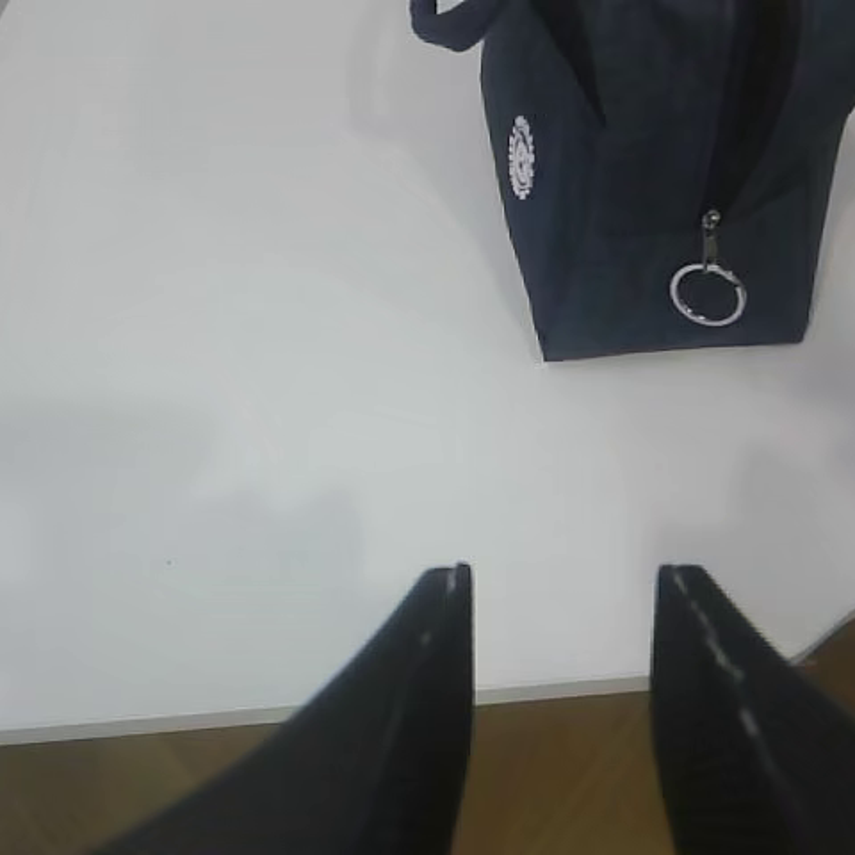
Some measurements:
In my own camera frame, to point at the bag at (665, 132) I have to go up.
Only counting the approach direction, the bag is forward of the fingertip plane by 0.223 m.
